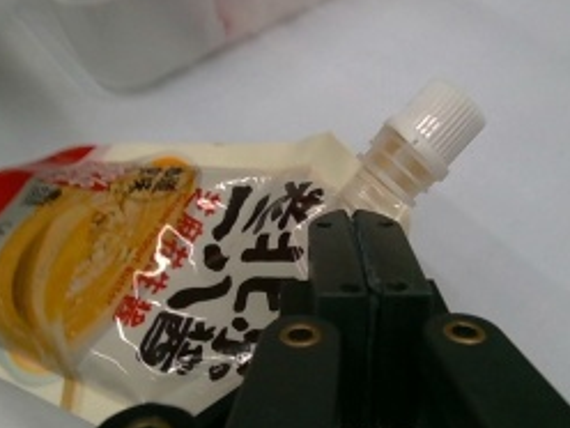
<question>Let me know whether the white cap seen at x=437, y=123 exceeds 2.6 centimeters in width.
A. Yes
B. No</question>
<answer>B. No</answer>
